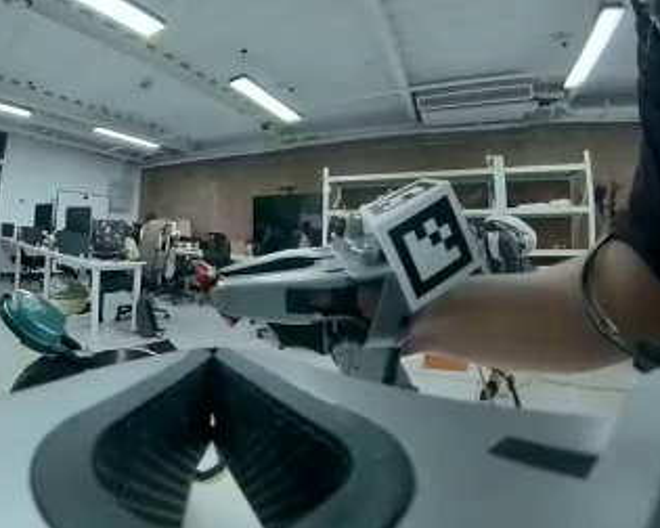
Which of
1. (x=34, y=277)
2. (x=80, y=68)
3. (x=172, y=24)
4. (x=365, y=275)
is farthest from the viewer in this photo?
(x=34, y=277)

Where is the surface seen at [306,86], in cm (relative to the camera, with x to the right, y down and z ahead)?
(-16.8, -207.9, 342.9)

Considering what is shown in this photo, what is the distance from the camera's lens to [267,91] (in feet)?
8.97

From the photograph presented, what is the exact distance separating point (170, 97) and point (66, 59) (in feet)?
4.68

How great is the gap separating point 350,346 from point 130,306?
3.69m

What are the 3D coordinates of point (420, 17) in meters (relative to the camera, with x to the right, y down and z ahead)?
(0.892, -1.933, 2.230)

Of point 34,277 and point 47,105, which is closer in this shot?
point 47,105

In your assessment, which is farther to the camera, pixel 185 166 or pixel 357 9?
pixel 185 166

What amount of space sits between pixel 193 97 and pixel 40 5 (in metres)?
2.25

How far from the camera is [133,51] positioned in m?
1.98

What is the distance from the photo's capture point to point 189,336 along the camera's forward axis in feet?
10.12

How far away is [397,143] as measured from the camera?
4.41 metres

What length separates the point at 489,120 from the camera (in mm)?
3918

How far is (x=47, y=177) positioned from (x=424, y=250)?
16.896 ft

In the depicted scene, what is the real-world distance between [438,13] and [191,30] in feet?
6.91

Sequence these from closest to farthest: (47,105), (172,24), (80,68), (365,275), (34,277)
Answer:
(365,275), (172,24), (80,68), (47,105), (34,277)

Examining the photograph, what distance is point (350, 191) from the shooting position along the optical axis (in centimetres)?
455.1

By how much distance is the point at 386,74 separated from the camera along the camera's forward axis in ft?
10.59

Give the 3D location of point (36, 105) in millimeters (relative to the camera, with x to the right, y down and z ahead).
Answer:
(-3566, -1915, 2452)

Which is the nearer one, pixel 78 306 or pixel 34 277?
pixel 78 306

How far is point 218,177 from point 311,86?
2.29 meters

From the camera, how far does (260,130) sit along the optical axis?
4370 mm

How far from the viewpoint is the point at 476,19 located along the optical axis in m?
2.26
